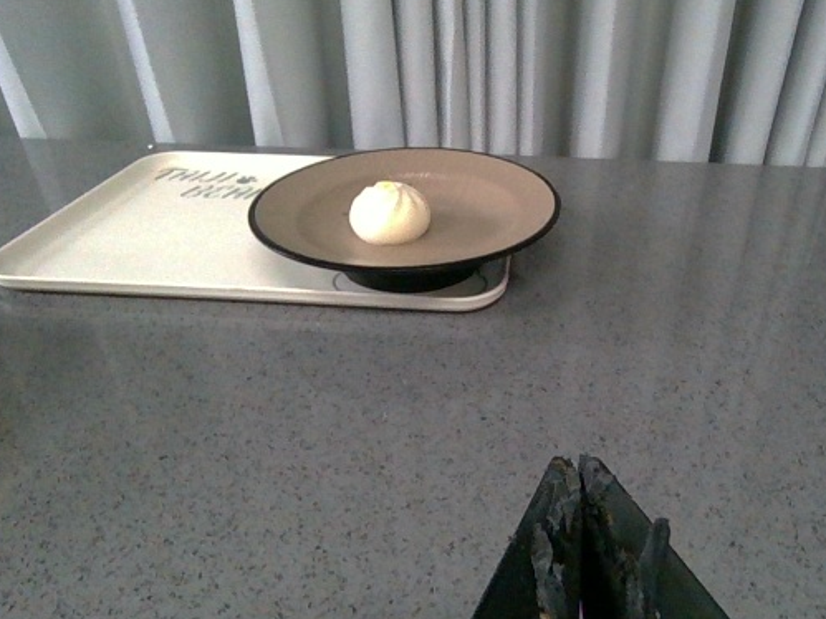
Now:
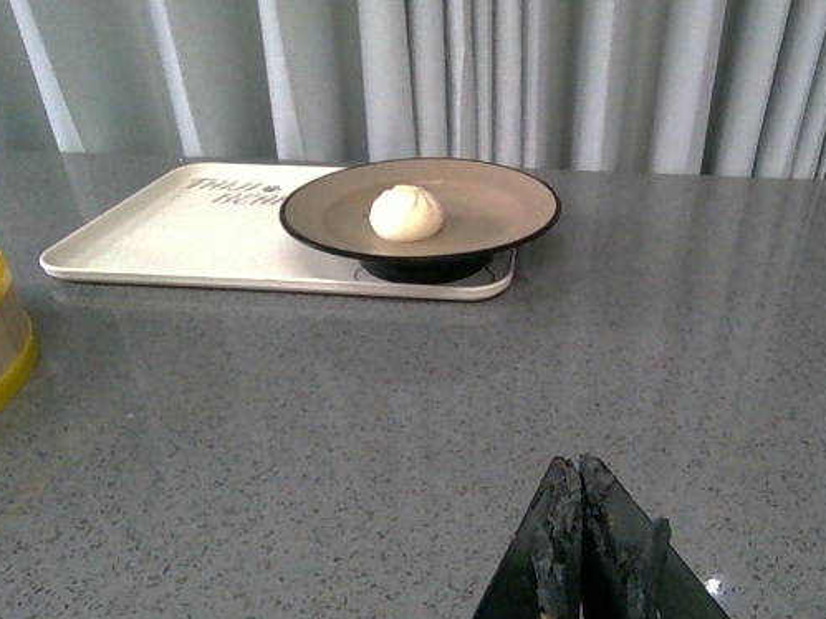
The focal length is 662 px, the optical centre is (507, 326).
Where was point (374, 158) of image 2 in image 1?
[359, 144]
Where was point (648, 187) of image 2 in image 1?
[652, 177]
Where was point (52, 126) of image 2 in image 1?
[10, 110]
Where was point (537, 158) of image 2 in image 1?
[533, 144]
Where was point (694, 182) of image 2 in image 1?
[702, 171]
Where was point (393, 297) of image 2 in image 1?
[375, 307]
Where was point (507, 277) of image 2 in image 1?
[501, 284]
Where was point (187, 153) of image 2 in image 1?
[158, 138]
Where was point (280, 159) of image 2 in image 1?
[258, 146]
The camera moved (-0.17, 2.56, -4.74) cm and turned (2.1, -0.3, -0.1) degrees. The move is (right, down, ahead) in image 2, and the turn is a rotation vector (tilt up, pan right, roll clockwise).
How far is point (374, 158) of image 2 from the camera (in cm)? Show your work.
In image 1: (359, 144)
Lens distortion: small
With the camera's turn undone = (359, 144) rotated by (-2.1, 0.3, 0.1) degrees = (364, 170)
Shift in y = 170 − 158 = 12 px
Pixels from centre = 170 − 326 = -156 px
Depth = (focal length × move down − pixels from centre × move ahead) ÷ shift = (662 × 2.56 − (-156) × (-4.74)) ÷ 12 = (1694.72 − 739.44) ÷ 12 = 955.28 ÷ 12 = 79.6 cm
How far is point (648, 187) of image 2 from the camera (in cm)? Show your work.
In image 1: (652, 177)
Lens distortion: small
With the camera's turn undone = (652, 177) rotated by (-2.1, 0.3, 0.1) degrees = (655, 202)
Shift in y = 202 − 187 = 15 px
Pixels from centre = 202 − 326 = -124 px
Depth = (focal length × move down − pixels from centre × move ahead) ÷ shift = (662 × 2.56 − (-124) × (-4.74)) ÷ 15 = (1694.72 − 587.76) ÷ 15 = 1106.96 ÷ 15 = 73.8 cm
